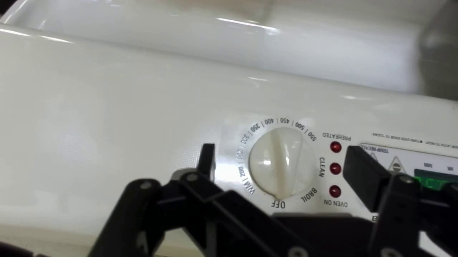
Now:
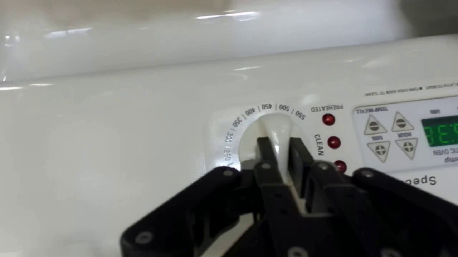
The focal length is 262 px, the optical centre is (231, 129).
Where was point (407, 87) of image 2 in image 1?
[409, 137]
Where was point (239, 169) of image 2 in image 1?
[246, 170]
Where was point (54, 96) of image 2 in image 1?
[93, 58]
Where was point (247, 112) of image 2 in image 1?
[266, 121]
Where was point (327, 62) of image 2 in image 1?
[346, 96]
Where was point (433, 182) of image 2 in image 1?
hidden
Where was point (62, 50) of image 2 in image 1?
[101, 16]
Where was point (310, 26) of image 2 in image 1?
[334, 57]
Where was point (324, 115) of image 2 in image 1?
[332, 142]
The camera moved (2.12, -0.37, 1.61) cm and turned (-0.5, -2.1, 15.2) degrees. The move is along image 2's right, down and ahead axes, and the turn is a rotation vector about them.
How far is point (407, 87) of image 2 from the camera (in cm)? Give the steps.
Same point in image 1: (409, 137)
Lens distortion: small
Corrected for the turn = (409, 137) rotated by (0.5, 2.1, -15.2) degrees = (419, 85)
Shift in x = 419 − 407 = 12 px
Pixels from centre = 419 − 231 = 188 px
Depth = (focal length × move right − pixels from centre × move ahead) / shift = (262 × 2.12 − 188 × 1.61) / 12 = (555.44 − 302.68) / 12 = 252.76 / 12 = 21.1 cm
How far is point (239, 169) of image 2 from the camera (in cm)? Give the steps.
Same point in image 1: (246, 170)
Lens distortion: small
Corrected for the turn = (246, 170) rotated by (0.5, 2.1, -15.2) degrees = (265, 161)
Shift in x = 265 − 239 = 26 px
Pixels from centre = 265 − 231 = 34 px
Depth = (focal length × move right − pixels from centre × move ahead) / shift = (262 × 2.12 − 34 × 1.61) / 26 = (555.44 − 54.74) / 26 = 500.7 / 26 = 19.3 cm
